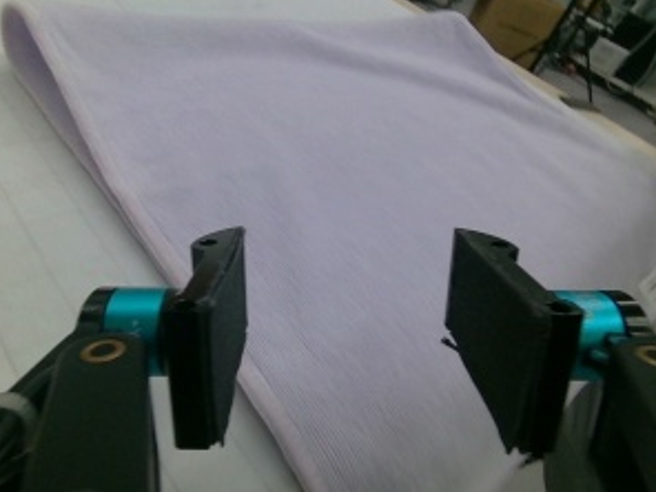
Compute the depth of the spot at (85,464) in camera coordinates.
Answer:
around 4.7cm
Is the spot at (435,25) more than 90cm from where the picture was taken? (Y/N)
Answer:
N
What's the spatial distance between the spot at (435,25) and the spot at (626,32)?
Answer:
around 316.4cm
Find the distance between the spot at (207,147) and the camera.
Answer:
around 22.8cm
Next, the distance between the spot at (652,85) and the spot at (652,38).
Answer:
around 29.5cm
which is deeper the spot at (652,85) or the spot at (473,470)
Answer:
the spot at (652,85)
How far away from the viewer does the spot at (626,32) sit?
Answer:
around 291.3cm
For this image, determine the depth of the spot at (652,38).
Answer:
around 287.1cm
